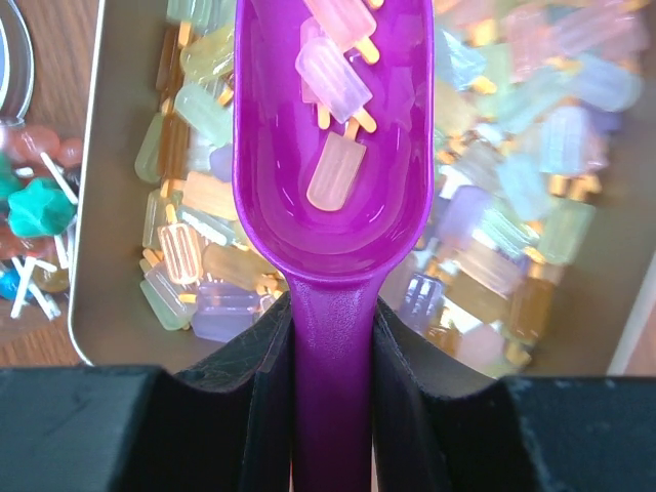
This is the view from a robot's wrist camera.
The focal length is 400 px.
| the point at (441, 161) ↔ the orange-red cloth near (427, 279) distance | Can't see any orange-red cloth. |
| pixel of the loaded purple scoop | (328, 154) |
